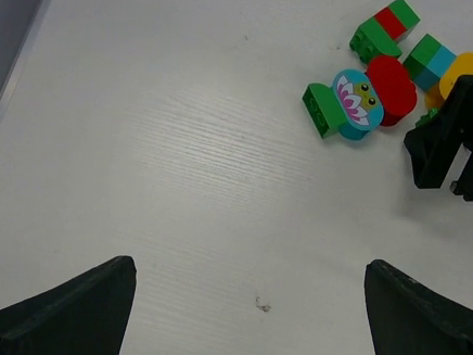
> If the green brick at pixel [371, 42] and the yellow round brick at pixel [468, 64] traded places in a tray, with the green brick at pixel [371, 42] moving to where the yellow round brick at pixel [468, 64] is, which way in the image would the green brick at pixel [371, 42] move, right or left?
right
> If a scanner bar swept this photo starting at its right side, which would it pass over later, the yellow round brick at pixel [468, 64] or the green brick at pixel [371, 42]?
the green brick
